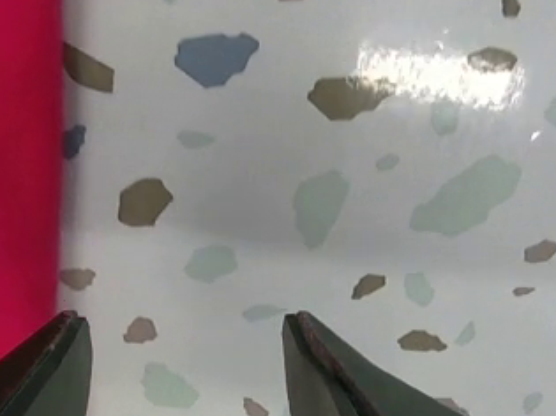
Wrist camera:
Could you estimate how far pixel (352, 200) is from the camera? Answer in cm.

17.8

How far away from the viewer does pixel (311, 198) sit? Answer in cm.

17.7

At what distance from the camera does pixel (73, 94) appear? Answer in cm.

16.2

